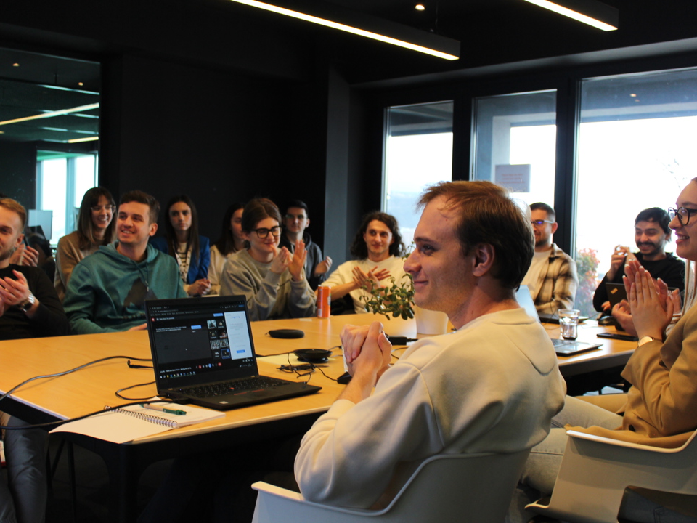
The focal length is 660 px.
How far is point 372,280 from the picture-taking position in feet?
10.8

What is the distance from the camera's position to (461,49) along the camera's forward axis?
6005 millimetres

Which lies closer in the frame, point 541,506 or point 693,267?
point 541,506

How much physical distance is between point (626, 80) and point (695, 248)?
422 centimetres

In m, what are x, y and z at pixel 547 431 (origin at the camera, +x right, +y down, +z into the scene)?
(0.39, 0.33, 1.29)

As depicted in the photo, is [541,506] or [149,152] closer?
[541,506]

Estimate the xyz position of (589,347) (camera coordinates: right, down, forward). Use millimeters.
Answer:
(1020, 364, 2786)

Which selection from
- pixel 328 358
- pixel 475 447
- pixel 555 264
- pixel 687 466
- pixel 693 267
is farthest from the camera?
pixel 555 264

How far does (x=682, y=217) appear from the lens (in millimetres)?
1869

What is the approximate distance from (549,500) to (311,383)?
75 cm

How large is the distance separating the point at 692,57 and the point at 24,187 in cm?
542

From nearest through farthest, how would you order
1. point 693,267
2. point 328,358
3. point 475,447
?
point 475,447 < point 693,267 < point 328,358

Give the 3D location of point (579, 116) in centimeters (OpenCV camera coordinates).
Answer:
(203, -127, 577)

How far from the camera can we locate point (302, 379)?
2.08 m

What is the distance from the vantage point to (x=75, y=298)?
3.14 meters

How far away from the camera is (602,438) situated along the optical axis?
156cm

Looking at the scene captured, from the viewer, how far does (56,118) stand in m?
5.40

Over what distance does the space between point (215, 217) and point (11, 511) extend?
4.41 meters

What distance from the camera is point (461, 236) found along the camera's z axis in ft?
4.21

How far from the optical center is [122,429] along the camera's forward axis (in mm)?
1461

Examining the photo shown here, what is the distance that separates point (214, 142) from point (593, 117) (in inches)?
138

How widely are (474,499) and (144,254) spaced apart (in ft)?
8.63
